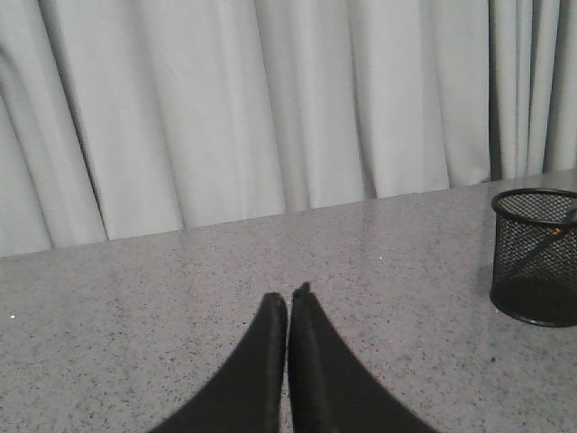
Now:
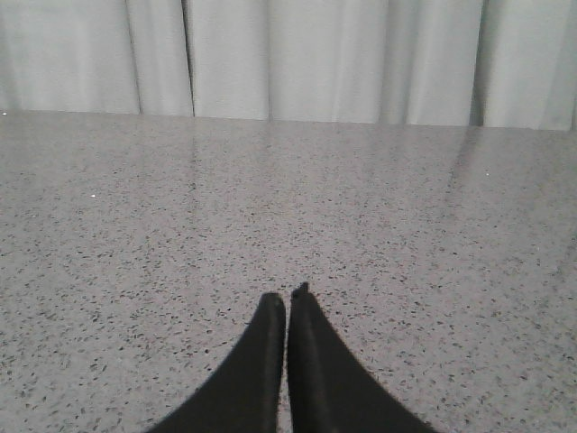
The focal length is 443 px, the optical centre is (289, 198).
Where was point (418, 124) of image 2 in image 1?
[321, 206]
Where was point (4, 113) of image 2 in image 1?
out of view
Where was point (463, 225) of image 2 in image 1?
[363, 322]
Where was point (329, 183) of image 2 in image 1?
[243, 298]
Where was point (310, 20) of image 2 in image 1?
[204, 135]
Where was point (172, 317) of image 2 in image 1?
out of view
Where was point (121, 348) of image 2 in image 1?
out of view
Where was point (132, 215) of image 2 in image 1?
[53, 387]
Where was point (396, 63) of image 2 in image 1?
[290, 157]
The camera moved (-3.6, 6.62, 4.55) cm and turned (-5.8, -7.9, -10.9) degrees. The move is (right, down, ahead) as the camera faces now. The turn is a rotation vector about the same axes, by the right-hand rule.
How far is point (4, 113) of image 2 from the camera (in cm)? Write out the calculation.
Same point in image 1: out of view, so can't triangulate
Depth ≈ 59.8 cm
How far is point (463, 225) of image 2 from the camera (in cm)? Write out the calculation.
Same point in image 1: (363, 322)
Lens distortion: small
Corrected for the turn = (363, 322) rotated by (5.8, 7.9, 10.9) degrees = (404, 295)
Disparity in y = 295 − 225 = 70 px
Pixels from centre = 295 − 198 = 97 px
Depth = (focal length × move down − pixels from centre × move ahead) / disparity = (443 × 6.62 − 97 × 4.55) / 70 = (2932.66 − 441.35) / 70 = 2491.31 / 70 = 35.6 cm
